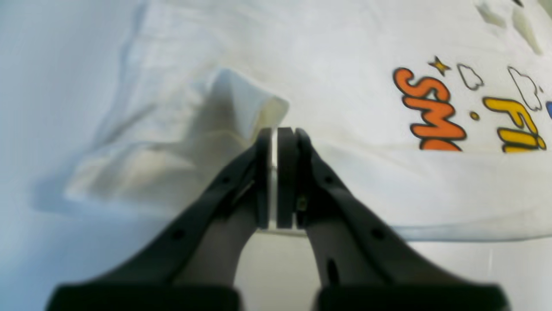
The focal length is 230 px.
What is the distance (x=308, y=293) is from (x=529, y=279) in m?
0.188

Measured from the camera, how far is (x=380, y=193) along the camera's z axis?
0.187 metres

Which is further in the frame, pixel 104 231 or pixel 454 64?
pixel 454 64

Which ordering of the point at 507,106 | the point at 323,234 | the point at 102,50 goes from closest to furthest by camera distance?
the point at 323,234, the point at 102,50, the point at 507,106

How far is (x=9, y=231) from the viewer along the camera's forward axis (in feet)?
0.439

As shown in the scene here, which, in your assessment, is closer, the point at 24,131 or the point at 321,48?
the point at 24,131

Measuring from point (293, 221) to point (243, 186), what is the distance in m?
0.030

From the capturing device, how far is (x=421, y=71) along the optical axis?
24.5 cm

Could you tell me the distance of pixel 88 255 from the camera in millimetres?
136

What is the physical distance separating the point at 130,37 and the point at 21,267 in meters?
0.177

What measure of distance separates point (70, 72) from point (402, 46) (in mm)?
308

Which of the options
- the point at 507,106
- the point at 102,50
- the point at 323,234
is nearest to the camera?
the point at 323,234

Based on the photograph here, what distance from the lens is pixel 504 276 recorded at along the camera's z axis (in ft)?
0.596

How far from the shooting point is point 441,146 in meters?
0.213

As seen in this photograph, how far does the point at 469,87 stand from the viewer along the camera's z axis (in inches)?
9.97

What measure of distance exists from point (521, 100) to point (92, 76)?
441 mm

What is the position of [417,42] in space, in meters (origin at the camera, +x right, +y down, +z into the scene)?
(0.154, -0.130, 0.262)

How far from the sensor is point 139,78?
18.3 cm

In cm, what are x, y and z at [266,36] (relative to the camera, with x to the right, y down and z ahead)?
(-1.3, -11.5, 22.2)

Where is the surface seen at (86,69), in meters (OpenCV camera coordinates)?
(-0.151, -0.069, 0.179)

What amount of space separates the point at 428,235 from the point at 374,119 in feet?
0.340

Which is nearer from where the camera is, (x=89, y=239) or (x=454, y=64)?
(x=89, y=239)

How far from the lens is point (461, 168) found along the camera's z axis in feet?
0.696
